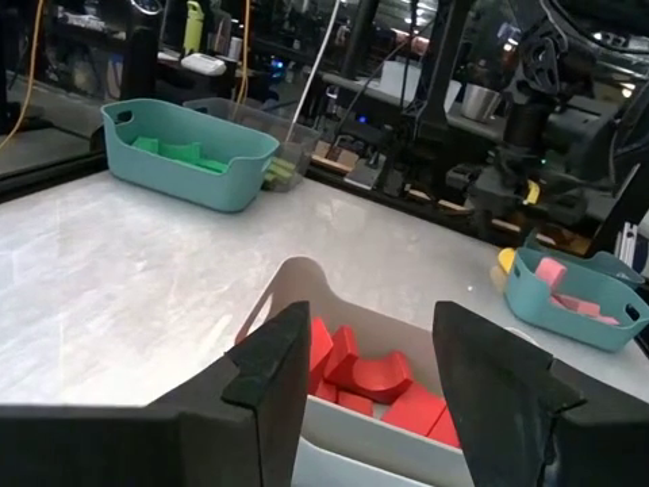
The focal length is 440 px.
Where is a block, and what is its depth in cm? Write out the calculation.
Location: (414, 413)
Edges: (397, 400), (435, 424)
Size in pixels = √((435 − 397)² + (424 − 400)²) = 45 px
Real size ≈ 3.0 cm
Distance from the camera = focal length × real size ÷ size in pixels = 440 × 3.0 ÷ 45 = 29.3 cm
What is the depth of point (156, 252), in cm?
43.9
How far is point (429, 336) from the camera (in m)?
0.34
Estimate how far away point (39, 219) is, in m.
0.43
